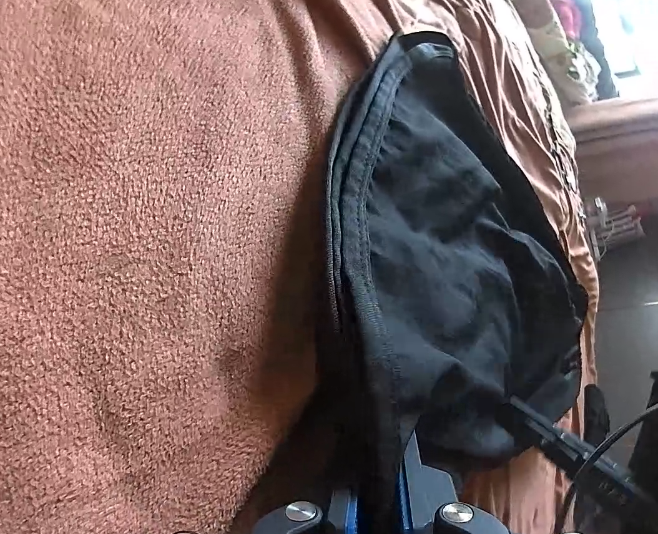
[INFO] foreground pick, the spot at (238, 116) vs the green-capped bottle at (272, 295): not in the image
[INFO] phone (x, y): phone not found
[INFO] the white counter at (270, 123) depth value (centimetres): no white counter in this image
